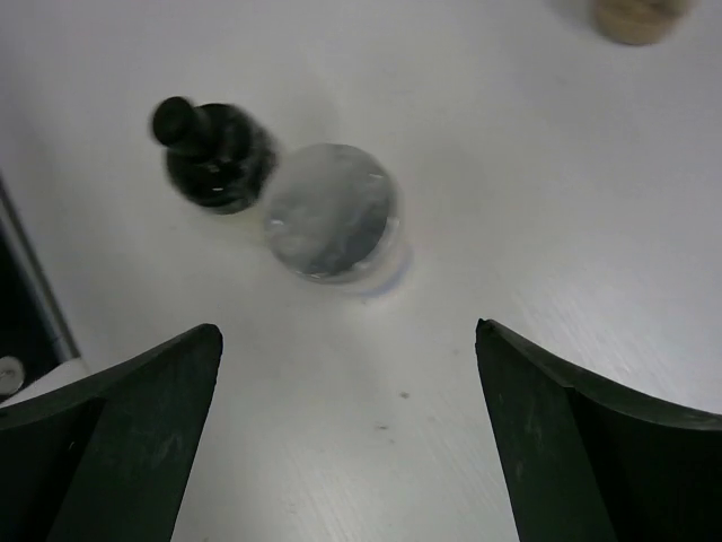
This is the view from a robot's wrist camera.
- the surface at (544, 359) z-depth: 106 millimeters
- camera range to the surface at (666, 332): 290 millimeters
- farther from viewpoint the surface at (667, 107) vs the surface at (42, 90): the surface at (42, 90)
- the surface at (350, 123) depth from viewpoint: 341 millimeters
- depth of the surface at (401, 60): 341 millimeters
